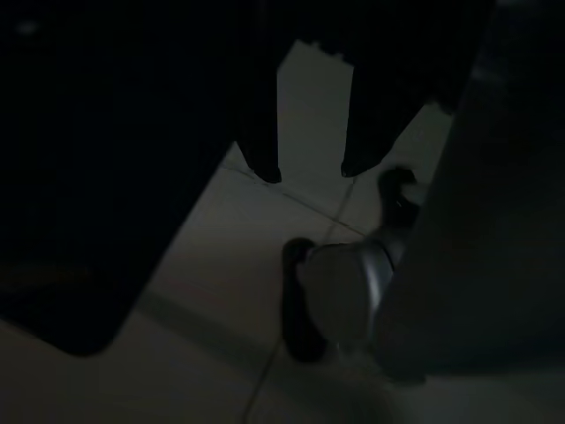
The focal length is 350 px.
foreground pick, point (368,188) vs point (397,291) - point (397,291)
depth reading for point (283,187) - 575 millimeters
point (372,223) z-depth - 563 millimeters
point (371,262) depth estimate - 229 millimeters
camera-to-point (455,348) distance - 147 millimeters
